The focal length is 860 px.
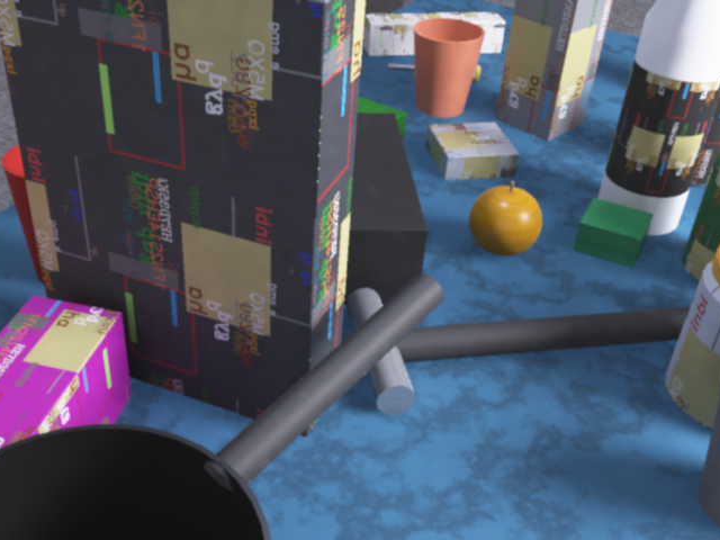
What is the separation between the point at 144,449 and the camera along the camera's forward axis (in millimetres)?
439

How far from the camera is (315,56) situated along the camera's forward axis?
41.5cm

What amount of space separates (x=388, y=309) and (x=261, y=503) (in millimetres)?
144

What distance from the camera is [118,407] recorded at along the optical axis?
0.56 m

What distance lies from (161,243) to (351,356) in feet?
0.47

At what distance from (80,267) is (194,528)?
7.70 inches

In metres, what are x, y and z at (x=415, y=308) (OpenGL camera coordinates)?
(0.032, -0.022, -0.494)

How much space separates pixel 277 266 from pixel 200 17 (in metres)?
0.14

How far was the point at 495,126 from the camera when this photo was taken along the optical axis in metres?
0.91

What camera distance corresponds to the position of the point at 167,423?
566 mm

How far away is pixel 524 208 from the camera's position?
28.53 inches

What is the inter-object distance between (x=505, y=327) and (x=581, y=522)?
0.16 m

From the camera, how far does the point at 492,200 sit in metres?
0.73

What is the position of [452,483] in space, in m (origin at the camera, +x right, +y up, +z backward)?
(0.058, -0.134, -0.543)

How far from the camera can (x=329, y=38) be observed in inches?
16.32

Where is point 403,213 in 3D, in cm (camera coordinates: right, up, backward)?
(3.4, 4.4, -66.7)

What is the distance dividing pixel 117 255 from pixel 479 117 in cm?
56.3

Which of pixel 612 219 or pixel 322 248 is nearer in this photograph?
pixel 322 248

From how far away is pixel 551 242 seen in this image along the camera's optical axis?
0.78 meters
